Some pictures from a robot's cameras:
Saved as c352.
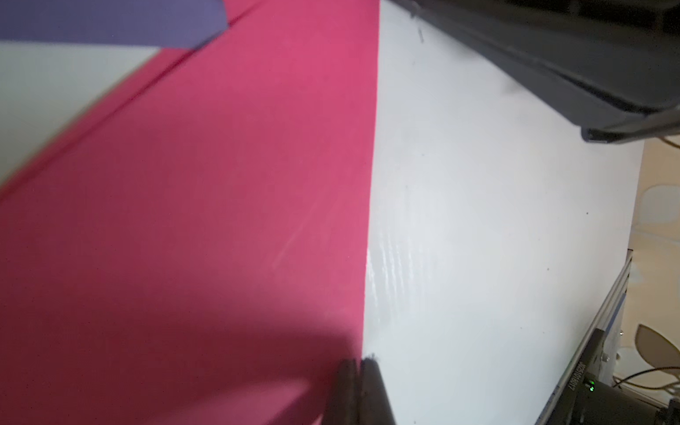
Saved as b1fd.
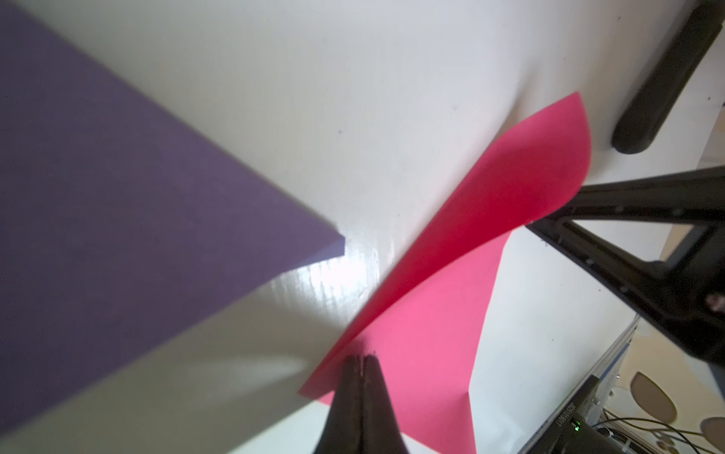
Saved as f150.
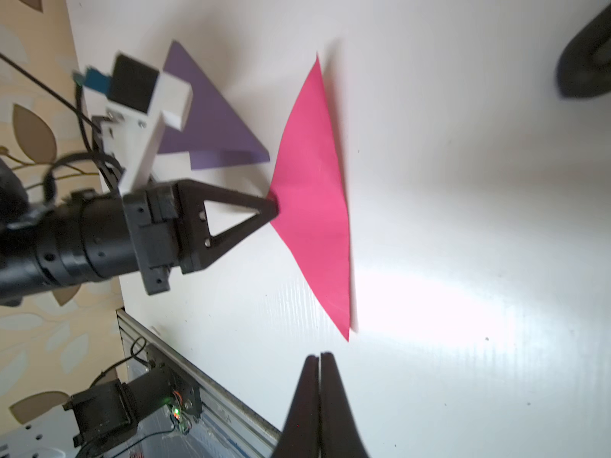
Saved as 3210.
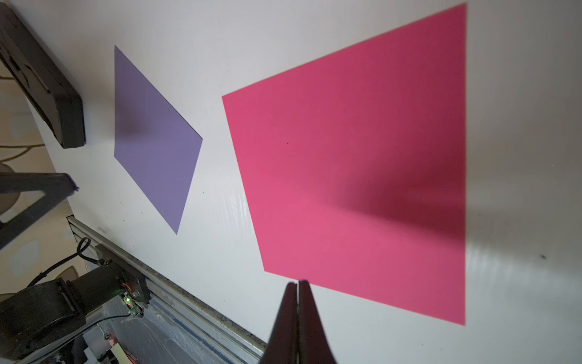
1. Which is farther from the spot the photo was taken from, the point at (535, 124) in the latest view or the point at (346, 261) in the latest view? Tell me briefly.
Probably the point at (346, 261) in the latest view.
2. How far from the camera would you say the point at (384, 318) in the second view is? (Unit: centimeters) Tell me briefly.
Estimated at 9.4 cm.
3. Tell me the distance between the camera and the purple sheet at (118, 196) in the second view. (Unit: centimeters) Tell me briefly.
4.9 cm from the camera.
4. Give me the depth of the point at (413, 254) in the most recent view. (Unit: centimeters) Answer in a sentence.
That's 11.6 cm.
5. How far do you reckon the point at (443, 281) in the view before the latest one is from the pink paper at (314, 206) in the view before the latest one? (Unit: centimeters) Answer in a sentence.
That's roughly 10.5 cm.
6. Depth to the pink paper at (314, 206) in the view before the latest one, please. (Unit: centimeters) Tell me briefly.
Somewhere near 20.8 cm.
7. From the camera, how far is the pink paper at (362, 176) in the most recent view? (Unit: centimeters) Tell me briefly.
Roughly 11.8 cm.
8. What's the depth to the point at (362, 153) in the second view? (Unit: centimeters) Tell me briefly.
Depth: 7.1 cm.
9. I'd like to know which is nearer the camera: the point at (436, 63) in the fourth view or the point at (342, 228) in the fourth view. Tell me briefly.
The point at (436, 63) in the fourth view, it seems.
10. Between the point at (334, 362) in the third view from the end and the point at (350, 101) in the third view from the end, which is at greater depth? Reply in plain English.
Farther: the point at (334, 362) in the third view from the end
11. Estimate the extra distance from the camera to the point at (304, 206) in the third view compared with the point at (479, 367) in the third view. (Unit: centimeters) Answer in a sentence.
The point at (304, 206) in the third view sits 6.2 cm further back.
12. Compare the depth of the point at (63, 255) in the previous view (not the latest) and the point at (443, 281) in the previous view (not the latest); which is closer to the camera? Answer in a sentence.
The point at (443, 281) in the previous view (not the latest) is closest.
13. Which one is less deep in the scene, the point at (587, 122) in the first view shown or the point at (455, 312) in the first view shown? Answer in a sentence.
It looks like the point at (587, 122) in the first view shown is nearer.
